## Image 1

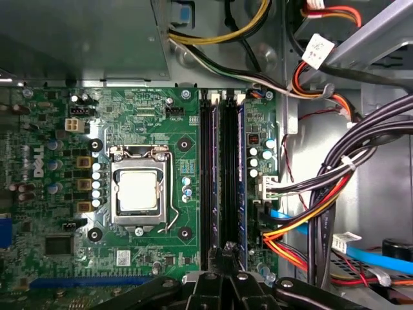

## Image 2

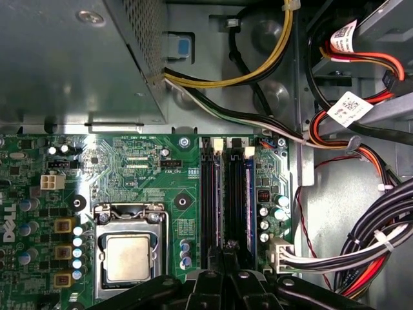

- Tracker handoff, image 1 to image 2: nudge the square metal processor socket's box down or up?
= down
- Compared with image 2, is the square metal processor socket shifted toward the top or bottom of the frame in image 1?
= top
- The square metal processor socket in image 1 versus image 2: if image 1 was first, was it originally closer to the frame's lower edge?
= no
